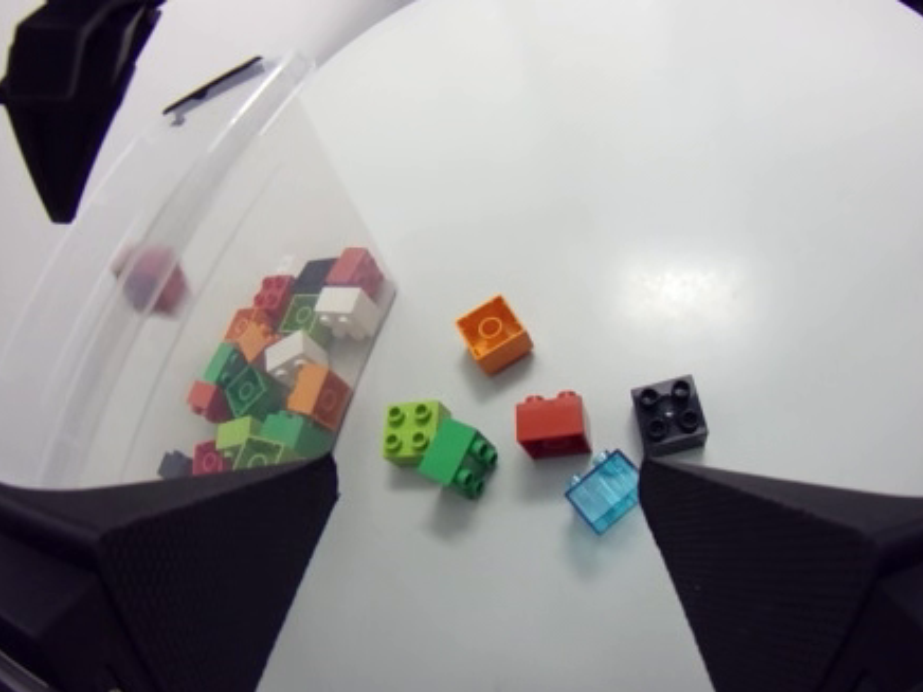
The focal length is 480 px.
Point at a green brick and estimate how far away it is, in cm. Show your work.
Location: (413, 420)
Endpoints: (417, 403), (417, 462)
Span in the image = 462 - 403 = 59 px
True span ≈ 3.2 cm
Depth = focal length · true span / span in the image = 480 · 3.2 / 59 = 26.0 cm
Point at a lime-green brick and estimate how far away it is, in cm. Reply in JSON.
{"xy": [291, 430], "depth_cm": 24.6}
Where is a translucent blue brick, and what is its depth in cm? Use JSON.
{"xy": [602, 494], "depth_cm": 19.4}
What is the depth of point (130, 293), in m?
0.14
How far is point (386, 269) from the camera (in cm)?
32.4
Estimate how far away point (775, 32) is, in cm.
36.5
